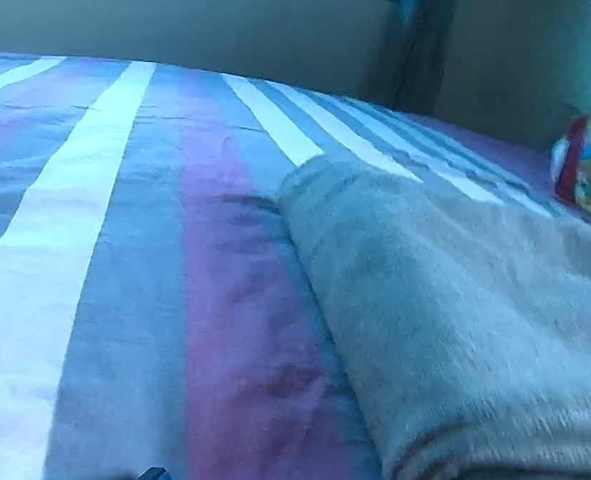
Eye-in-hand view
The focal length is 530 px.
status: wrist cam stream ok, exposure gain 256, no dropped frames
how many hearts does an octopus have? Three hearts.
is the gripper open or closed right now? Can't tell, not enough of the gripper is in view.
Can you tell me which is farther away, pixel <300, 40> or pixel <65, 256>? pixel <300, 40>
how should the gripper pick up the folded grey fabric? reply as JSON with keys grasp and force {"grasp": "pinch the folded layers together at an edge", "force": "gentle but firm enough that the soft fabric doesn't slip"}
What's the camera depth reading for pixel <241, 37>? 174.4 centimeters
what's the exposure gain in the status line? Exposure gain is 256.
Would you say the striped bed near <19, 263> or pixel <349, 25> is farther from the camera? pixel <349, 25>
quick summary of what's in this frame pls A soft greyish folded fabric item lies on a striped sheet in blue, white and purple, with part of a colourful object at the right edge.
